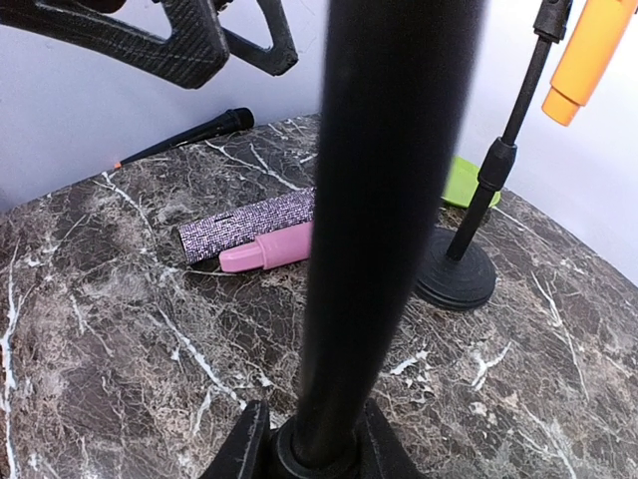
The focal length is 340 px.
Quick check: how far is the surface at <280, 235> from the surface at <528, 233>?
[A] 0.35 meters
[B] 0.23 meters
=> A
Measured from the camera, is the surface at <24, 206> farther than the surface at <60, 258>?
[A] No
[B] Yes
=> B
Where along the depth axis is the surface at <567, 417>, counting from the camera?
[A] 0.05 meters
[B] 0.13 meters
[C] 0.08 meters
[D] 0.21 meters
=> D
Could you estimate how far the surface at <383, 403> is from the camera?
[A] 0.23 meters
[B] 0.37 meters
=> A
